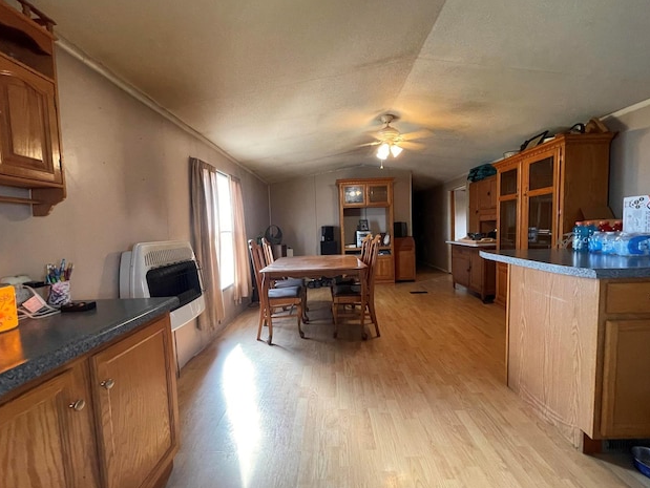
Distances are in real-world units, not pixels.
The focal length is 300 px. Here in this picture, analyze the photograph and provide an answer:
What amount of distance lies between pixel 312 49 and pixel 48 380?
6.32ft

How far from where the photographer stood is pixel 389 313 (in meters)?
3.86

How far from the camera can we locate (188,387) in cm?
218

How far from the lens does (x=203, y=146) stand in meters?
3.07

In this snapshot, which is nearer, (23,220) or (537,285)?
(23,220)

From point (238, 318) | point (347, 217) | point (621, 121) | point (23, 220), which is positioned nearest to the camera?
point (23, 220)

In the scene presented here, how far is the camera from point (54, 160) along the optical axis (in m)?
1.17

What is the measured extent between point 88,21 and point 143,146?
2.83ft

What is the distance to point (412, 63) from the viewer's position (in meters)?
2.17

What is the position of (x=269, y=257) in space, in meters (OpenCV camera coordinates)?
(-0.71, 0.17, 3.86)

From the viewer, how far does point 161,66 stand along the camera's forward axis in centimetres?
172

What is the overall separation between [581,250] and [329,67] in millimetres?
2151

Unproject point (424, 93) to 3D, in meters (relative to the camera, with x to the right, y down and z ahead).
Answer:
(0.89, -1.33, 2.65)

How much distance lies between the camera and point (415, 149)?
452 cm

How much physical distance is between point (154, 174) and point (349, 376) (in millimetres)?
2089

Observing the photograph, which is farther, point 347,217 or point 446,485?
point 347,217

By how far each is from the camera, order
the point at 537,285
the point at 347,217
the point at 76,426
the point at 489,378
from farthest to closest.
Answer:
the point at 347,217, the point at 489,378, the point at 537,285, the point at 76,426

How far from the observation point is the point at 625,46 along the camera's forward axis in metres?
1.77

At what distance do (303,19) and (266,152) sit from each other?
8.26 feet

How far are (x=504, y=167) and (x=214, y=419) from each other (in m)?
4.02

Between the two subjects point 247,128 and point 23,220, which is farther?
point 247,128

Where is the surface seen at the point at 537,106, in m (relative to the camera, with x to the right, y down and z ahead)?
(1.88, -1.22, 2.65)

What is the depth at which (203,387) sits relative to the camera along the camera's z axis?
2.18 metres
